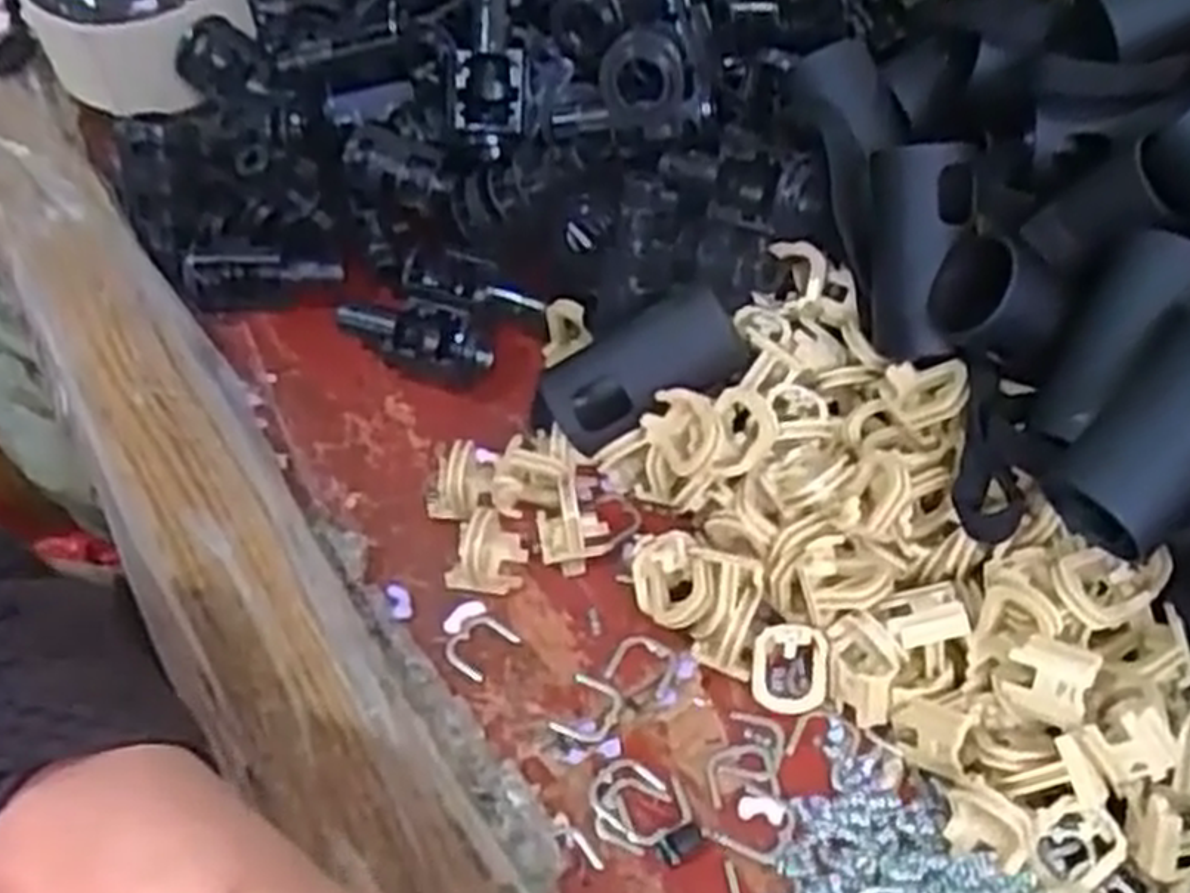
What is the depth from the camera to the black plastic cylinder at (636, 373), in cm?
35.5
